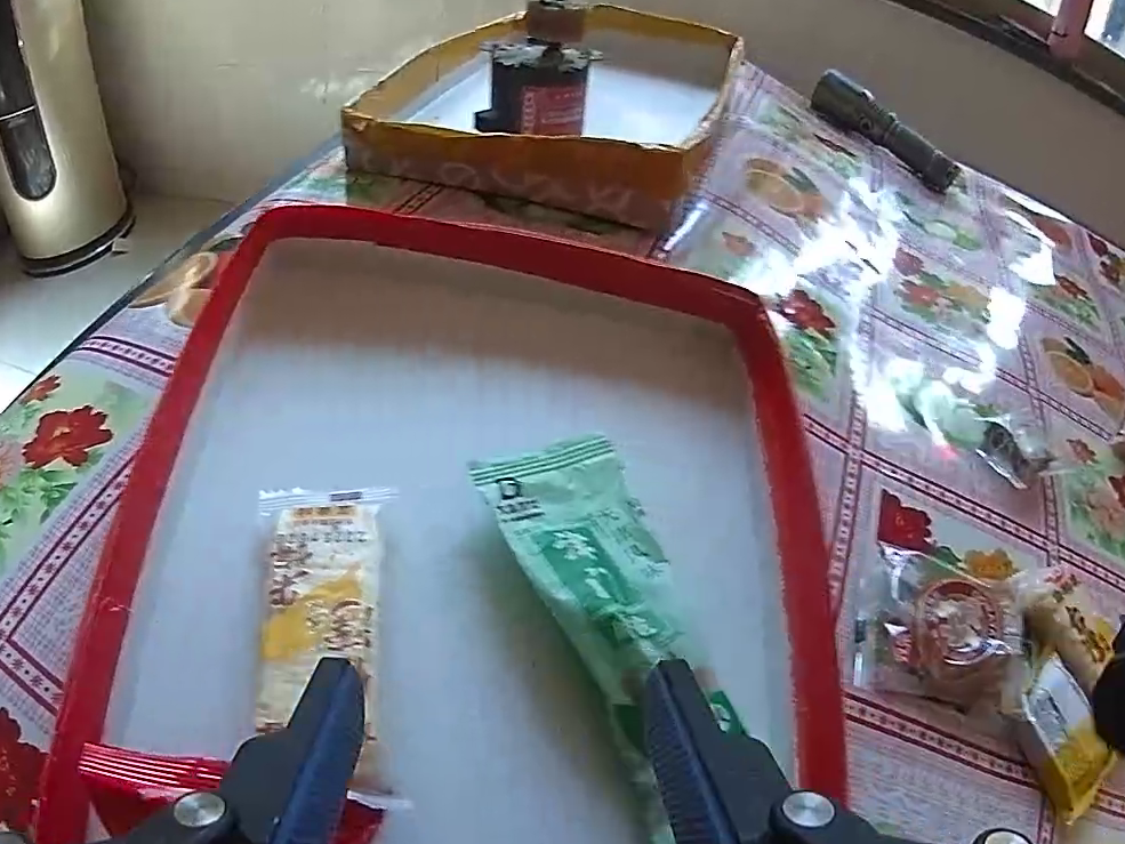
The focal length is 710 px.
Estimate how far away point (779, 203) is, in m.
0.376
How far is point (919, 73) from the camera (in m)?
0.916
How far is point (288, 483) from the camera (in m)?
0.215
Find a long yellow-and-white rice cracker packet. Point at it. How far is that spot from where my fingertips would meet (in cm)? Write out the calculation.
Where the fingertips would meet: pixel (502, 675), depth ≈ 13.1 cm
Long yellow-and-white rice cracker packet: pixel (324, 556), depth ≈ 18.6 cm
Ahead = object depth - fingertip depth = 18.6 - 13.1 = 5.5 cm
Right of the fingertips ≈ -4.8 cm
Down from the fingertips ≈ -1.7 cm
Total distance = √(ahead² + right² + down²) = √(5.5² + (-4.8)² + (-1.7)²) = 7.5 cm
